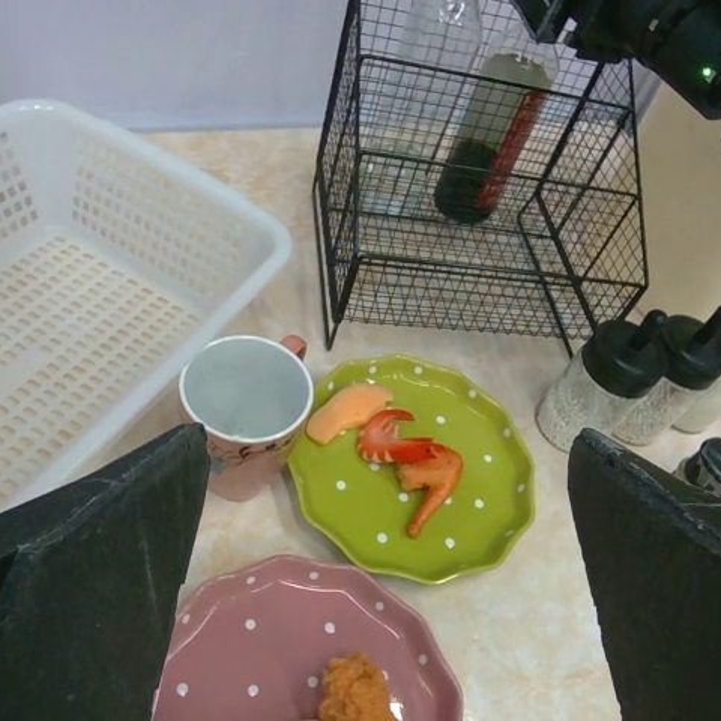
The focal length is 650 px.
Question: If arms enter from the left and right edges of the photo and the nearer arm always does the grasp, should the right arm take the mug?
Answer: no

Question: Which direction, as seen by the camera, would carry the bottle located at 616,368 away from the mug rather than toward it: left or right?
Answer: right

